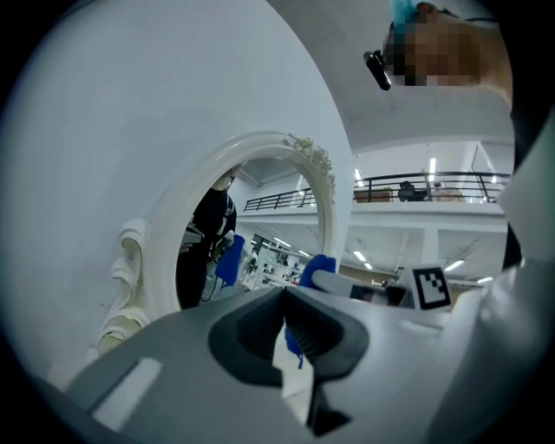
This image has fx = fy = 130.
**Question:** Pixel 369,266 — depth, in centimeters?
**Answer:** About 497.4 cm.

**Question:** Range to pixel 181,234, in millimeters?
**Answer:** About 168 mm.

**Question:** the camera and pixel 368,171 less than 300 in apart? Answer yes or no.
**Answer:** Yes.

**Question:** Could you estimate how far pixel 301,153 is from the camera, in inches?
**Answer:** About 13.6 in.

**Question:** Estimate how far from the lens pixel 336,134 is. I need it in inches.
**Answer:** About 25.7 in.

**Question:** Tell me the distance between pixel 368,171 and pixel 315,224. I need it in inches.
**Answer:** About 107.4 in.

